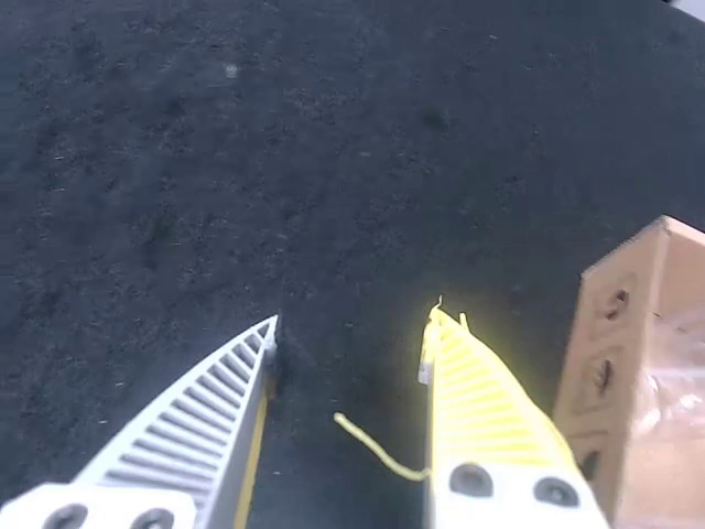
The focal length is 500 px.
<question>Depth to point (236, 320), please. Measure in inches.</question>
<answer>about 8 inches</answer>
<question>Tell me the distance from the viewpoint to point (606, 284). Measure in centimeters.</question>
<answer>about 21 centimeters</answer>
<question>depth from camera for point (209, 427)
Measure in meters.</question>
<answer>about 0.09 meters</answer>
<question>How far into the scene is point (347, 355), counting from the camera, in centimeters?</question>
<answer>about 20 centimeters</answer>
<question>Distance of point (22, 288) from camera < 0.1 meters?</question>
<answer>nope</answer>
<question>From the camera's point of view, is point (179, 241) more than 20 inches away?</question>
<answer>nope</answer>
